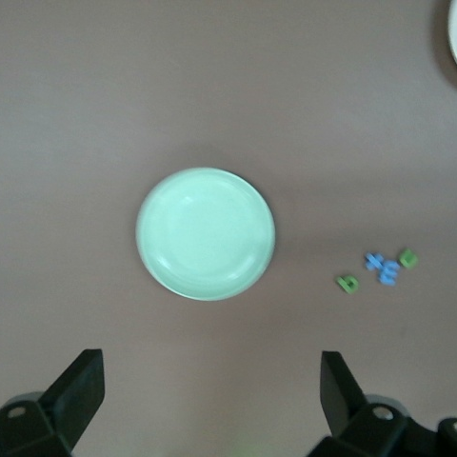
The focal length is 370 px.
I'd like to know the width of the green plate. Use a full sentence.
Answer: The estimated width of the green plate is 0.205 m.
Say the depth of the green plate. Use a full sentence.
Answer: From the lens, the green plate is about 0.569 m away.
